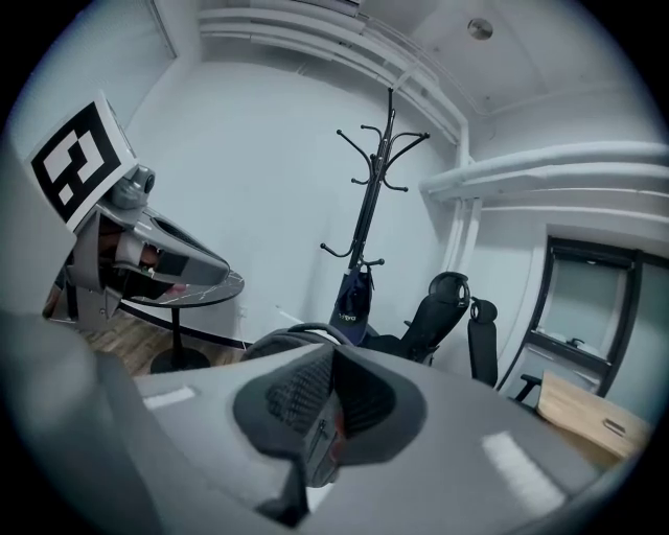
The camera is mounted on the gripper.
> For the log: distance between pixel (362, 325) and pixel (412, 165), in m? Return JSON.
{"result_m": 1.78}
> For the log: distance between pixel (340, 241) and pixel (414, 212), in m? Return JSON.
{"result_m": 0.93}
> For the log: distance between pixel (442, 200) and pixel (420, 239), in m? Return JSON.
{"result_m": 0.55}
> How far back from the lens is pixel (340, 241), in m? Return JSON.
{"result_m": 1.36}
